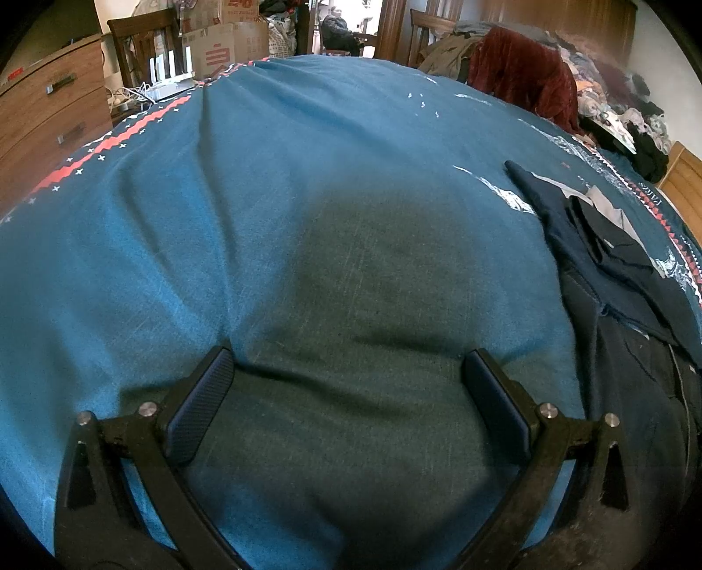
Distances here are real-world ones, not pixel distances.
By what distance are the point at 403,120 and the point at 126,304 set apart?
302 mm

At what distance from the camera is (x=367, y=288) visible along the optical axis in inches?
4.56

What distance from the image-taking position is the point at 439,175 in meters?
0.192

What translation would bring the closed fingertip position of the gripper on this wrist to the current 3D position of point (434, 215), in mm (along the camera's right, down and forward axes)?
(54, -73, 25)

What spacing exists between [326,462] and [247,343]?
0.052 metres

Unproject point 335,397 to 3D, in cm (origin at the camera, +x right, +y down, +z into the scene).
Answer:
(-0.4, 4.2, 8.9)

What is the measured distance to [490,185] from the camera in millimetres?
211

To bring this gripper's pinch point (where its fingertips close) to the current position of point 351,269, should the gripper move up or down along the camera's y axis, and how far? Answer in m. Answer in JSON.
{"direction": "up", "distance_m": 0.039}

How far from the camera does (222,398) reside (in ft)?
0.273

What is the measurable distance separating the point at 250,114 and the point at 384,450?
28.3 cm

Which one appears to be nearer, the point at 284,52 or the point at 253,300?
the point at 253,300

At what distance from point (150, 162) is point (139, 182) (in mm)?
28

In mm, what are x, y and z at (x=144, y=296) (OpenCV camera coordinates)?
(-93, 8, 99)

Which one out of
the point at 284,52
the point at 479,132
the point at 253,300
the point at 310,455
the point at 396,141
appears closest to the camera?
the point at 310,455

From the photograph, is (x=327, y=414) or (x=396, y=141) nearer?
(x=327, y=414)

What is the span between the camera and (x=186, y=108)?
0.747ft

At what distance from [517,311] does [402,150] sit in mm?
156

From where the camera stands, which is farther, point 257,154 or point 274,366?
point 257,154

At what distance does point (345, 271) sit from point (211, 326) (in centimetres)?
6.2

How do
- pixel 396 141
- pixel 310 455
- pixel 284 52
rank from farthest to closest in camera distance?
1. pixel 284 52
2. pixel 396 141
3. pixel 310 455

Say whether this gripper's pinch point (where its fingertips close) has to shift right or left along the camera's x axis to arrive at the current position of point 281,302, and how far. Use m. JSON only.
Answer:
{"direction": "left", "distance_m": 0.026}

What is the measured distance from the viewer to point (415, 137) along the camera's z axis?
23.3 centimetres

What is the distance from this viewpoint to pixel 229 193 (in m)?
0.146

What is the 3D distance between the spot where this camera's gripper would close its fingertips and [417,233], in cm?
7.3

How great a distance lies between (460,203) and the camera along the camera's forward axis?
0.565 ft

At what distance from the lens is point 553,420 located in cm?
5.3

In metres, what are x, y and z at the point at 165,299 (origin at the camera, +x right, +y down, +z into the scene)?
(-0.080, 0.009, 0.101)
